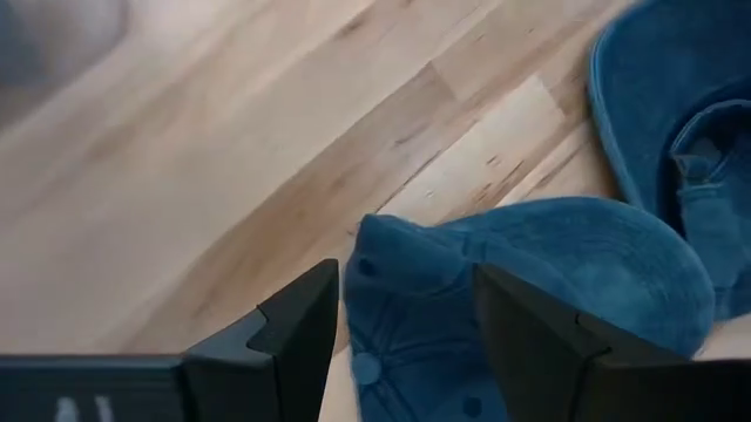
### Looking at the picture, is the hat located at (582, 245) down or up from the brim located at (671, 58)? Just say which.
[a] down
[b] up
[a] down

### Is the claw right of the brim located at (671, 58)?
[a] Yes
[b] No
[b] No

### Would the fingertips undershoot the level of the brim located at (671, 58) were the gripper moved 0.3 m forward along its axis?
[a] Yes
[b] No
[b] No

